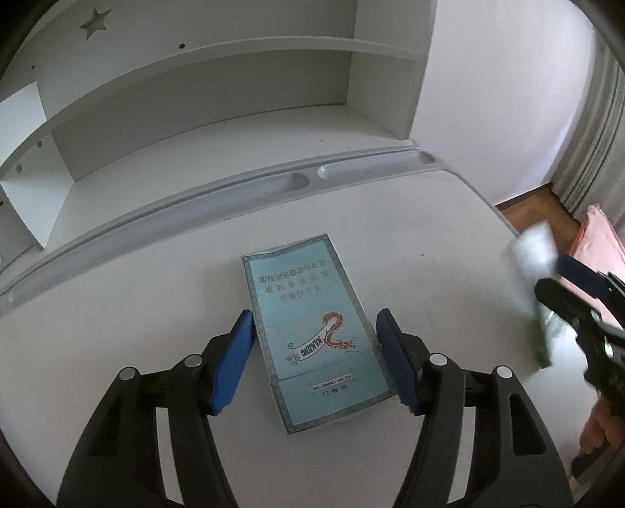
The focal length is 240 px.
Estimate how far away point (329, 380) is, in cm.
10.3
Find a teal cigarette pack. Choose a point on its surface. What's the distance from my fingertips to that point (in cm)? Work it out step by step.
Where the fingertips would meet: pixel (312, 317), depth ≈ 13.1 cm
Teal cigarette pack: pixel (313, 332), depth ≈ 11.5 cm
Forward = object depth - fingertip depth = 11.5 - 13.1 = -1.6 cm
Right of the fingertips ≈ 0.0 cm
Down from the fingertips ≈ 0.4 cm
Straight-line distance = √(forward² + right² + down²) = √((-1.6)² + 0.0² + 0.4²) = 1.6 cm
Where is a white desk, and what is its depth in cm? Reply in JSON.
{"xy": [430, 235], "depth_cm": 17.7}
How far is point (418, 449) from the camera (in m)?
0.044
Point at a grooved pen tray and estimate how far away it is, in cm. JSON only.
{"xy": [234, 188], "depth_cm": 19.9}
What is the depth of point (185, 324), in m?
0.125
